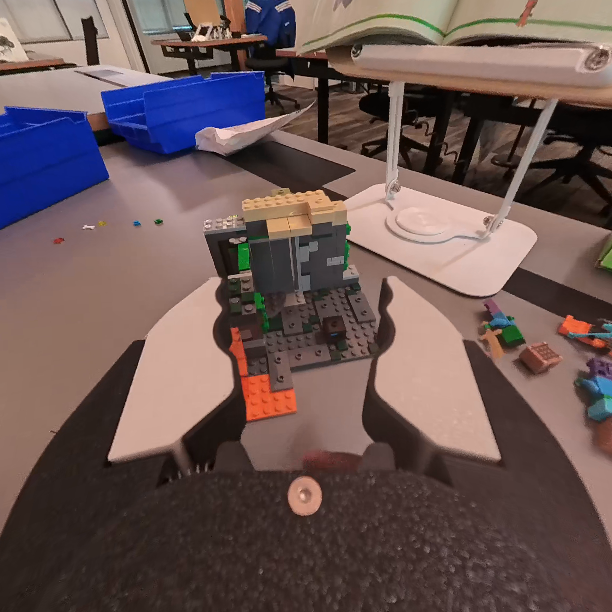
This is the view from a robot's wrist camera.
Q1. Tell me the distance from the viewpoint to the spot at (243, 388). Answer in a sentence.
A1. The estimated depth of the spot at (243, 388) from the camera is 21.1 cm.

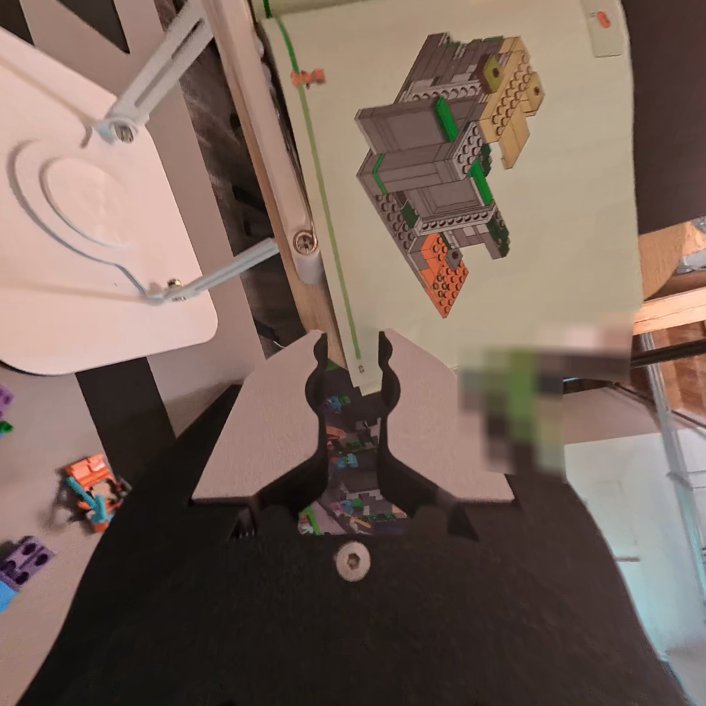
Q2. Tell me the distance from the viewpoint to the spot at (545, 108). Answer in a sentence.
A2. The estimated depth of the spot at (545, 108) from the camera is 14.7 cm.

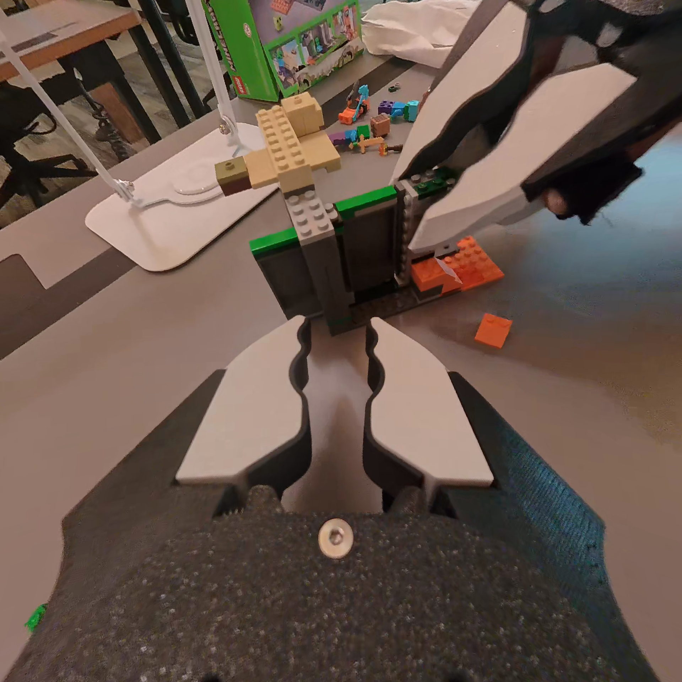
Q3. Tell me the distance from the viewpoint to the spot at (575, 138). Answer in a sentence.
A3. The estimated depth of the spot at (575, 138) from the camera is 10.4 cm.

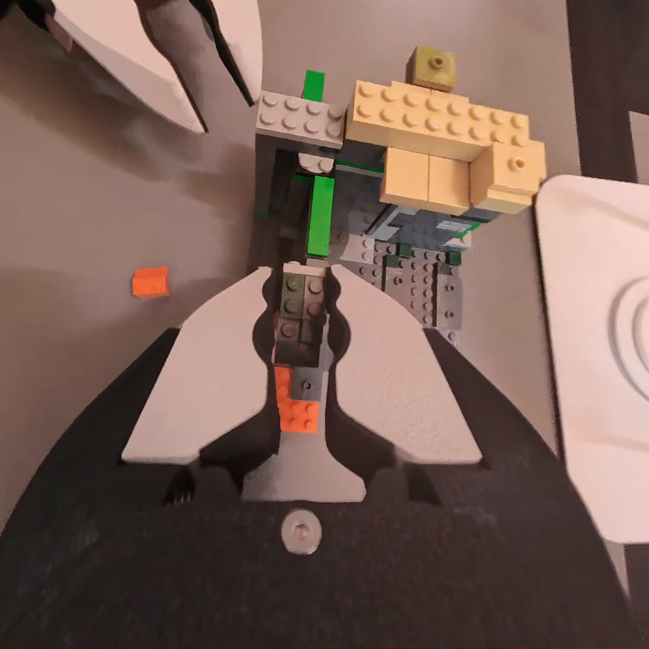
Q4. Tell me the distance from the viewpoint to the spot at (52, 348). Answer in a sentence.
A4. The estimated depth of the spot at (52, 348) from the camera is 16.4 cm.

